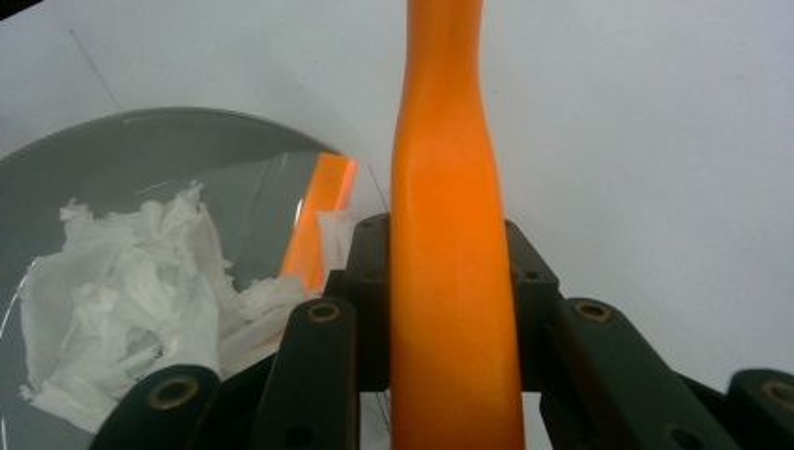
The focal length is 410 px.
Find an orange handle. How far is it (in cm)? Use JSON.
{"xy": [455, 381], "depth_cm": 7.0}
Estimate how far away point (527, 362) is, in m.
0.079
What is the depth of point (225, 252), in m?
0.174
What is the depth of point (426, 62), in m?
0.093
